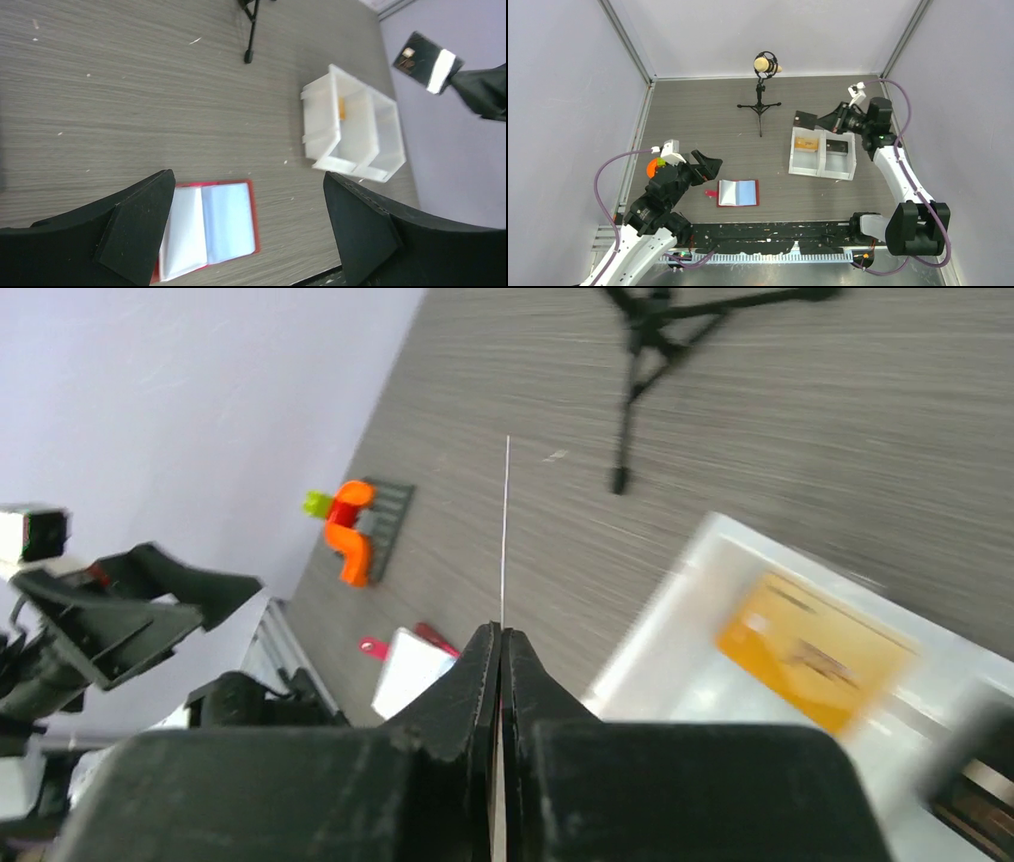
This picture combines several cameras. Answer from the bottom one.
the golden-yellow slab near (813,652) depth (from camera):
27 centimeters
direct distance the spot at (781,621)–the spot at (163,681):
91 centimeters
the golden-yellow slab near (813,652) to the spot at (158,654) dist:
44 centimeters
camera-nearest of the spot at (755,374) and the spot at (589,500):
the spot at (755,374)
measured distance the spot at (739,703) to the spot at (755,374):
23 centimeters
